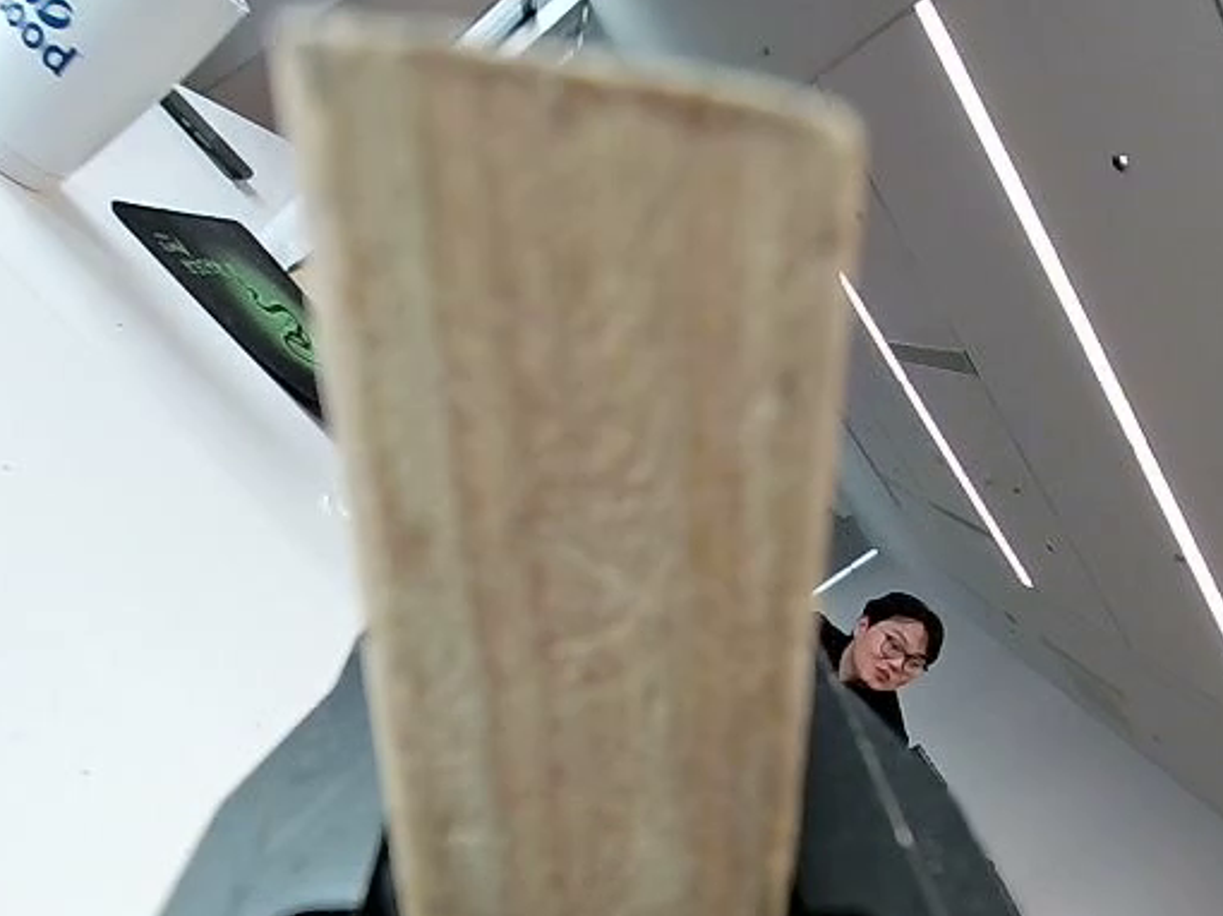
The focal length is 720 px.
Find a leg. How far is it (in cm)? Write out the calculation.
Location: (564, 523)
Opposite edges: (356, 541), (826, 541)
Size in pixels = 826 − 356 = 470 px
Physical size ≈ 3.2 cm
Depth = focal length × physical size / size in pixels = 720 × 3.2 / 470 = 4.9 cm
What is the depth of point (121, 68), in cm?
40.5
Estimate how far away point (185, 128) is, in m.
0.805
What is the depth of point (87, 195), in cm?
49.3
